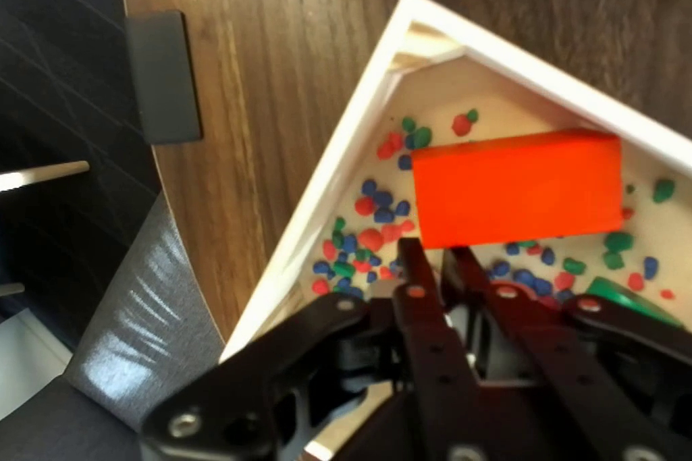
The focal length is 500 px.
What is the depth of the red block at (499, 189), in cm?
14.3
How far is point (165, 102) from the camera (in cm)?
20.2
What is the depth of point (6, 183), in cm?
120.5
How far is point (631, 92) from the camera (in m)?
0.166
